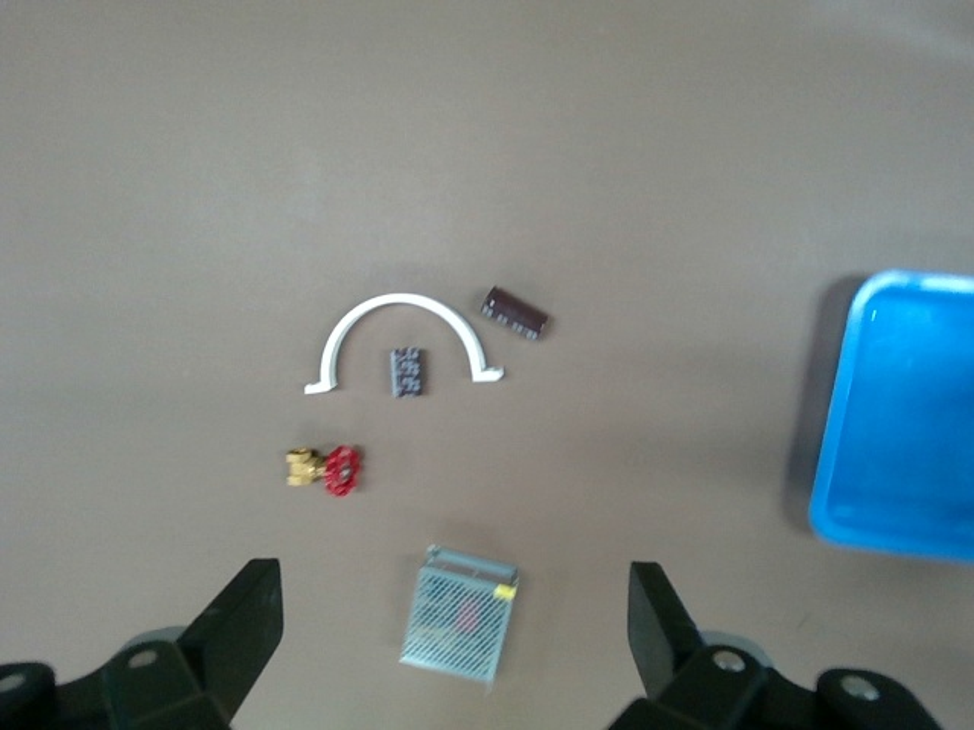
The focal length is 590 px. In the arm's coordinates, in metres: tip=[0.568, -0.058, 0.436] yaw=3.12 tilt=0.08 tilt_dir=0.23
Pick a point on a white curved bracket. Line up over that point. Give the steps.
White curved bracket: pixel (481, 373)
Spot straight below the gripper: (514, 385)
Error right in the picture ≈ -0.031 m
Error up in the picture ≈ 0.015 m
Picture right, in the arm's axes = (cos(yaw), sin(yaw)) = (cos(3.12), sin(3.12)) = (-1.000, 0.022)
Picture up, in the arm's axes = (-sin(yaw), cos(yaw)) = (-0.022, -1.000)
Move = error right × picture right + error up × picture up = -0.031 × (-1.000, 0.022) + 0.015 × (-0.022, -1.000) = (0.031, -0.016) m
Target = tip + move = (0.568, -0.058) + (0.031, -0.016) = (0.599, -0.074) m
Length of the move = √(0.031² + (-0.016)²) = 0.035 m
Already lined up (within 0.02 m)? 0.035 ≥ 0.02, so no
